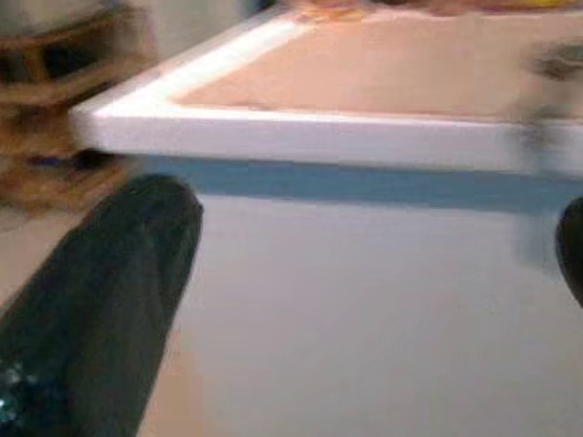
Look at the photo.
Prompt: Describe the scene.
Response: Two dark gripper fingers frame a blurry view of a table or counter with a tan top, a thick white edge and a blue-grey band below it. Some reddish and yellow items sit at the far edge of the top. Brown wooden slats, like a shelf or stacked pallets, are in the background on the left.

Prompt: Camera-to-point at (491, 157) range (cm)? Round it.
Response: 35 centimeters

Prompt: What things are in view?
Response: Dark gripper fingers, a white-edged table or counter, wooden shelves or pallets

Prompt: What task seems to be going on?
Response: The gripper seems to be moving beside a table or counter without holding anything, but the exact task isn't clear.

